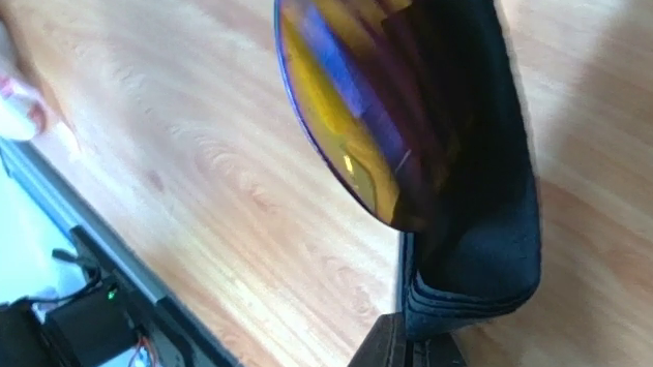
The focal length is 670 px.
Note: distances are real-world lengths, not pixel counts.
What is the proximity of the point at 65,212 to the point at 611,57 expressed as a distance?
620mm

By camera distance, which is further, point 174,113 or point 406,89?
point 174,113

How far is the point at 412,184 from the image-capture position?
11.2 centimetres

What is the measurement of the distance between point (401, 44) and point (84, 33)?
352 millimetres

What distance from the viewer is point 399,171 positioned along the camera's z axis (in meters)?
0.112

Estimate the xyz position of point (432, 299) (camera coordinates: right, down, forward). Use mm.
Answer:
(19, 21, 118)

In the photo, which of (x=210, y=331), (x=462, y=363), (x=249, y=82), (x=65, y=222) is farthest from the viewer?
(x=65, y=222)

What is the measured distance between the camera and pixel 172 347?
1.786ft

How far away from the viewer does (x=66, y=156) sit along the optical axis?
0.585 meters

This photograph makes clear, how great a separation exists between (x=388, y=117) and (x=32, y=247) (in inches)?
34.60

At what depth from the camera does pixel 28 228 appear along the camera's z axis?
0.871 meters

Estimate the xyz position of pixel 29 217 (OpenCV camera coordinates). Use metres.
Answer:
(-0.352, 0.043, 0.845)

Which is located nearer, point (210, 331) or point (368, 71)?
point (368, 71)

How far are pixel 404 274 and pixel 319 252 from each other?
182mm

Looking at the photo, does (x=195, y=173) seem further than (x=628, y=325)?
Yes

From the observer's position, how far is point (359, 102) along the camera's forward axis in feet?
0.363

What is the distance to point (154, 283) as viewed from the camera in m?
0.554

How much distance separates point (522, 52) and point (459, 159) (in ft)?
0.219

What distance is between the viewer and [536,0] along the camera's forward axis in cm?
16.1

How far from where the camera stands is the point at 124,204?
1.690 feet

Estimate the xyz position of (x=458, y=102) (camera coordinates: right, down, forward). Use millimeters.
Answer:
(23, -14, 115)

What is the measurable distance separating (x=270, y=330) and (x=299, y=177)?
137mm

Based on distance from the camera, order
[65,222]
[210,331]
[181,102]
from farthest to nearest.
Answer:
[65,222] → [210,331] → [181,102]
